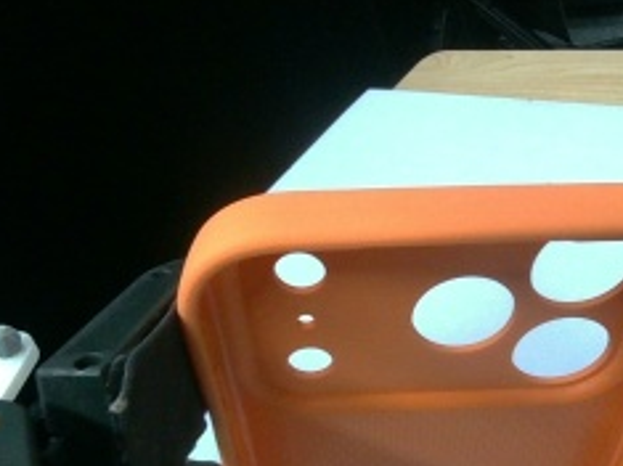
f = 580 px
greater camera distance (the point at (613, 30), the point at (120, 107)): the point at (613, 30)
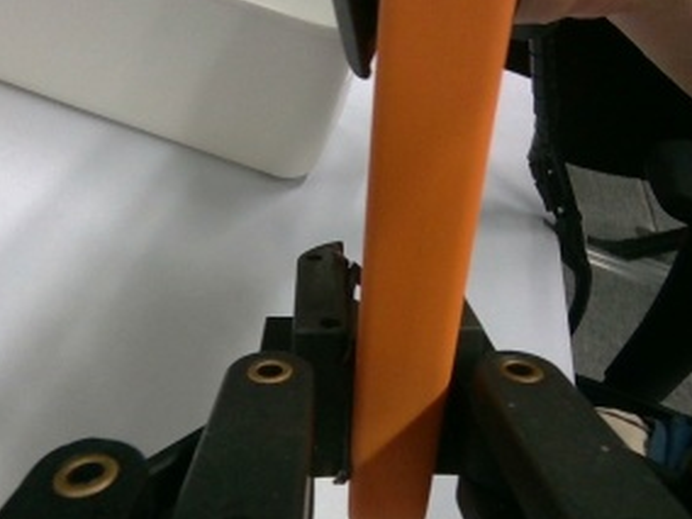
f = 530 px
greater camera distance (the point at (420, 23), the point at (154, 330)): the point at (154, 330)
